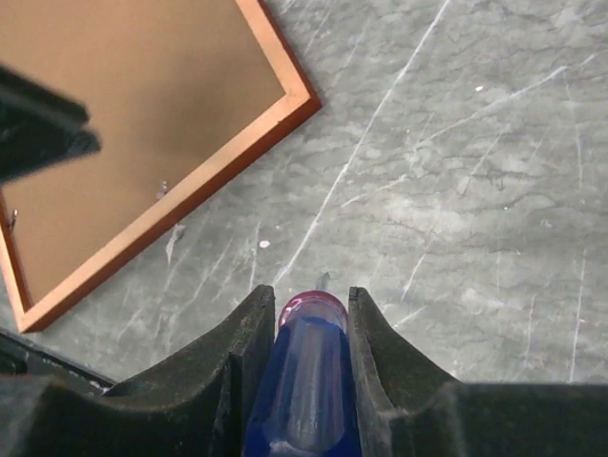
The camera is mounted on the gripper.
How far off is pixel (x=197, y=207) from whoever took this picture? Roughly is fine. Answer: I'd say 0.38 m.
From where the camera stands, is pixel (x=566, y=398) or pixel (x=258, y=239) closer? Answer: That would be pixel (x=566, y=398).
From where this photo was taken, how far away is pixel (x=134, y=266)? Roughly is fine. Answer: The camera is 0.41 m from pixel (x=134, y=266).
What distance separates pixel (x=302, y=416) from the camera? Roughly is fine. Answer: About 0.10 m.
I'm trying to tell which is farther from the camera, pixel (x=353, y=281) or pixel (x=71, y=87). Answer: It's pixel (x=71, y=87).
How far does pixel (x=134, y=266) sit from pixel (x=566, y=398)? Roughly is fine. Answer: Straight line: 0.41 m.
